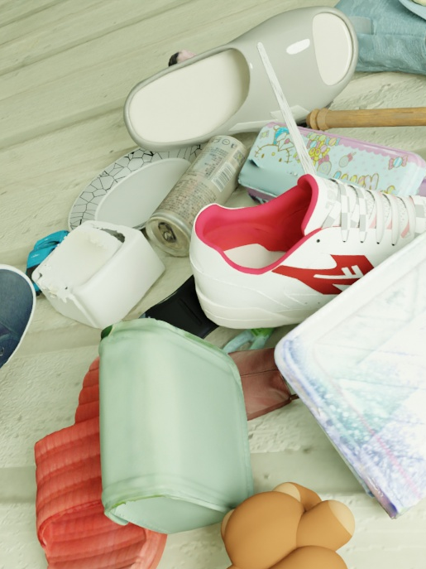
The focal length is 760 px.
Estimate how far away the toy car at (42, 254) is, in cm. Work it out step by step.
Opposite edges: (64, 229), (35, 291)
True size across the view: about 7.7 cm
Size in pixels = sqrt((64 - 35)^2 + (291 - 229)^2) = 68 px
Depth = focal length * true size / size in pixels = 760 * 7.7 / 68 = 86.1 cm
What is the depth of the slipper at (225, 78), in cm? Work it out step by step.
Opposite edges: (135, 142), (356, 34)
True size across the view: about 25.7 cm
Size in pixels = sqrt((356 - 135)^2 + (142 - 34)^2) = 246 px
Depth = focal length * true size / size in pixels = 760 * 25.7 / 246 = 79.4 cm
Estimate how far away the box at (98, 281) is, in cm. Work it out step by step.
Opposite edges: (138, 230), (60, 314)
True size across the view: about 11.3 cm
Size in pixels = sqrt((138 - 60)^2 + (314 - 230)^2) = 115 px
Depth = focal length * true size / size in pixels = 760 * 11.3 / 115 = 74.7 cm
